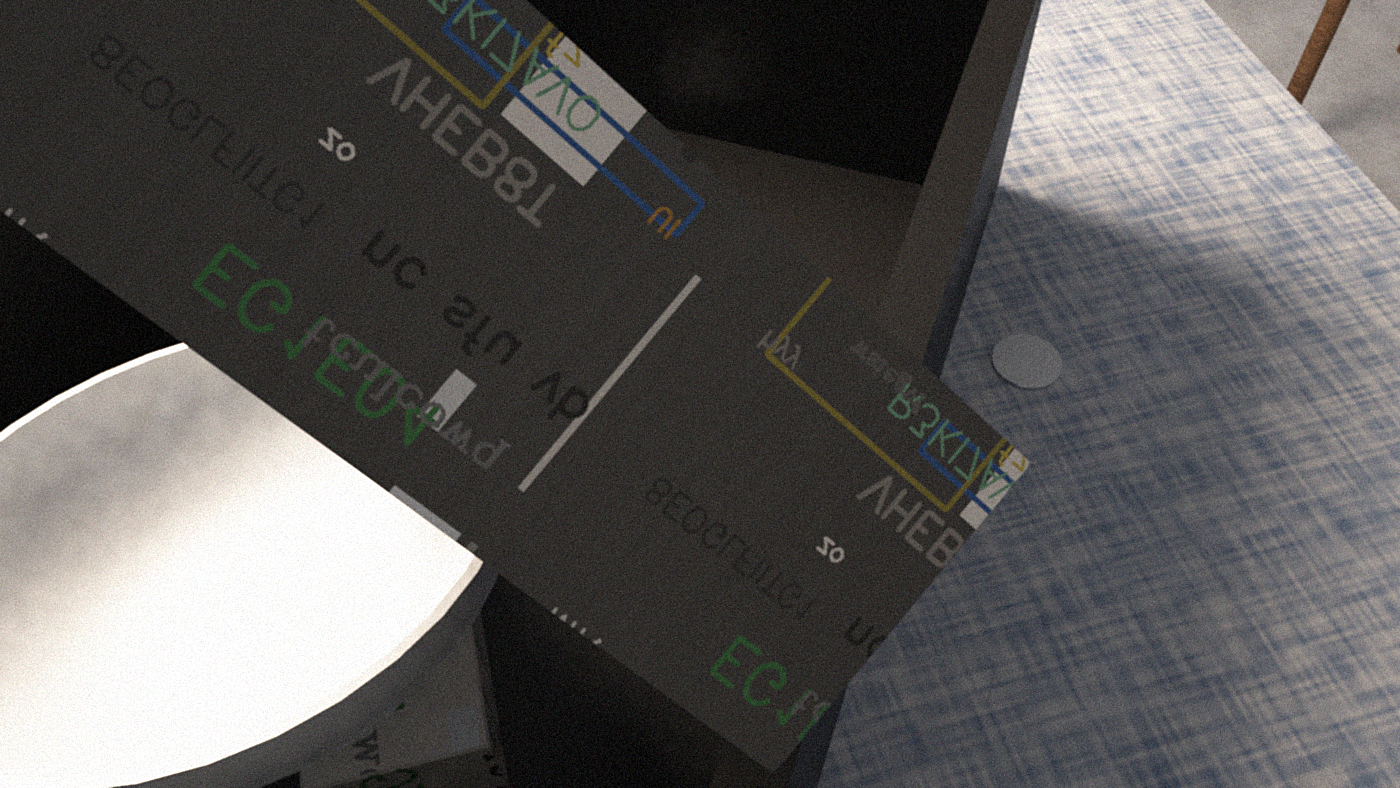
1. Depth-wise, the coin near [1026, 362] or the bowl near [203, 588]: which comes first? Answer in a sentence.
Measured from the camera, the closer of the coin near [1026, 362] and the bowl near [203, 588] is the bowl.
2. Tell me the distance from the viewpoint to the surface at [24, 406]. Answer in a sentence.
The surface at [24, 406] is at a depth of 40 centimeters.
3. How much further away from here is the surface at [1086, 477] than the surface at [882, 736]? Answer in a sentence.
From the camera, the surface at [1086, 477] is more distant than the surface at [882, 736] by 5 centimeters.
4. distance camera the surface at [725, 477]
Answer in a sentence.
The range from the camera to the surface at [725, 477] is 16 centimeters.
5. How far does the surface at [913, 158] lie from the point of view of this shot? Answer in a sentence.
The distance between the lens and the surface at [913, 158] is 49 centimeters.
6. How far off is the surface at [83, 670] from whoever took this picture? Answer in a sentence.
The camera is separated from the surface at [83, 670] by 31 centimeters.
